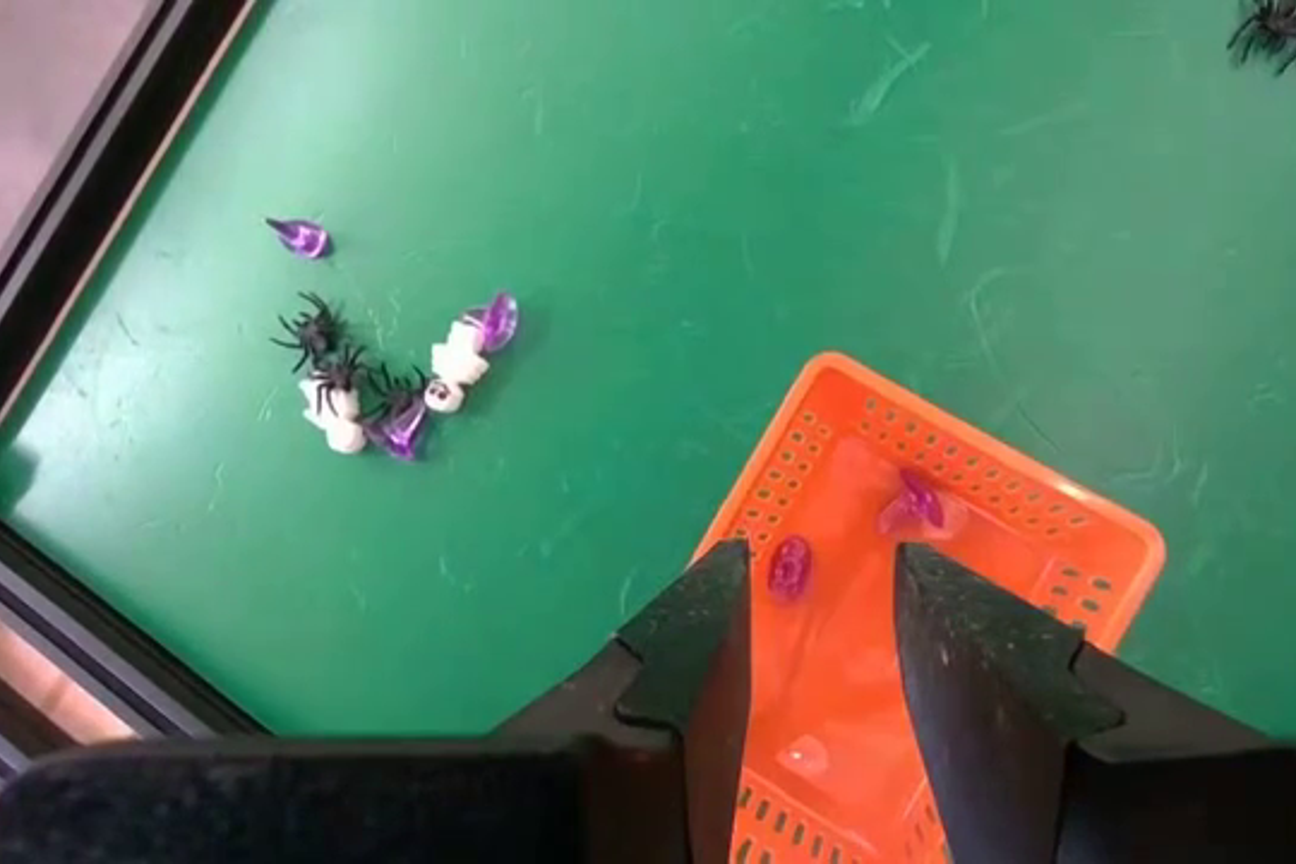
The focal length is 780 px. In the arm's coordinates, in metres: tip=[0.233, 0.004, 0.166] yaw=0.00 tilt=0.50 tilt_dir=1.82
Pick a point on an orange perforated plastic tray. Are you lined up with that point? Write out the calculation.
Orange perforated plastic tray: pixel (834, 805)
Spot straight below the gripper: (846, 554)
Offset right in the picture ~ -0.006 m
Offset up in the picture ~ -0.087 m
Picture right, in the arm's axes = (cos(yaw), sin(yaw)) = (cos(0.00), sin(0.00)) = (1.000, 0.000)
Picture up, in the arm's axes = (-sin(yaw), cos(yaw)) = (0.000, 1.000)
Move = offset right * picture right + offset up * picture up = -0.006 * (1.000, 0.000) + (-0.087) * (0.000, 1.000) = (-0.006, -0.087) m
Target = tip + move = (0.233, 0.004) + (-0.006, -0.087) = (0.227, -0.083) m
Length of the move = sqrt((-0.006)**2 + (-0.087)**2) = 0.087 m
Lined up (within 0.02 m)? 0.087 >= 0.02, so no
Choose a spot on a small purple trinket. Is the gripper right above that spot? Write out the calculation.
Small purple trinket: pixel (790, 553)
Spot straight below the gripper: (846, 554)
Offset right in the picture ~ -0.020 m
Offset up in the picture ~ 0.001 m
Picture right, in the arm's axes = (cos(yaw), sin(yaw)) = (cos(0.00), sin(0.00)) = (1.000, 0.000)
Picture up, in the arm's axes = (-sin(yaw), cos(yaw)) = (0.000, 1.000)
Move = offset right * picture right + offset up * picture up = -0.020 * (1.000, 0.000) + 0.001 * (0.000, 1.000) = (-0.020, 0.001) m
Target = tip + move = (0.233, 0.004) + (-0.020, 0.001) = (0.213, 0.005) m
Length of the move = sqrt((-0.020)**2 + 0.001**2) = 0.02002 m
Lined up (within 0.02 m)? 0.02002 >= 0.02, so no
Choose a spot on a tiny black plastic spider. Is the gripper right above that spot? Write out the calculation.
Tiny black plastic spider: pixel (318, 327)
Spot straight below the gripper: (846, 554)
Offset right in the picture ~ -0.217 m
Offset up in the picture ~ 0.093 m
Picture right, in the arm's axes = (cos(yaw), sin(yaw)) = (cos(0.00), sin(0.00)) = (1.000, 0.000)
Picture up, in the arm's axes = (-sin(yaw), cos(yaw)) = (0.000, 1.000)
Move = offset right * picture right + offset up * picture up = -0.217 * (1.000, 0.000) + 0.093 * (0.000, 1.000) = (-0.217, 0.093) m
Target = tip + move = (0.233, 0.004) + (-0.217, 0.093) = (0.016, 0.097) m
Length of the move = sqrt((-0.217)**2 + 0.093**2) = 0.236 m
Lined up (within 0.02 m)? 0.236 >= 0.02, so no
